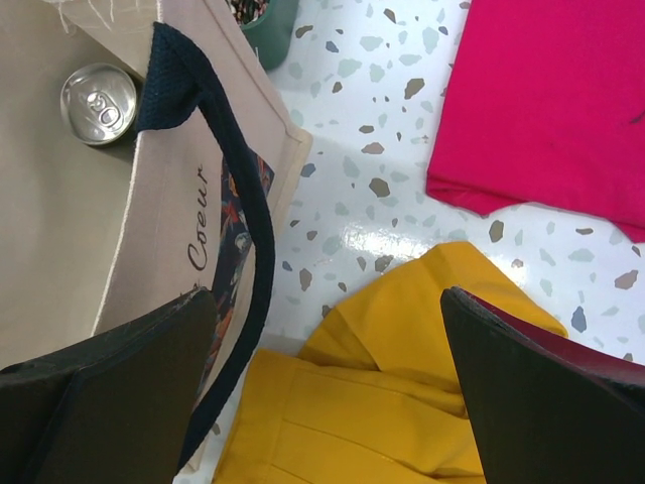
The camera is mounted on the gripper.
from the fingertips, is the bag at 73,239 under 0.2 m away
no
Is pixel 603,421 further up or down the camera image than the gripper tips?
down
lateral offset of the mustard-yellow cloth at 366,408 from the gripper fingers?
0.03 m right
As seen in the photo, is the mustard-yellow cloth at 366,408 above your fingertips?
no
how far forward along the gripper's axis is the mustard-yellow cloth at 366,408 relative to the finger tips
0.02 m
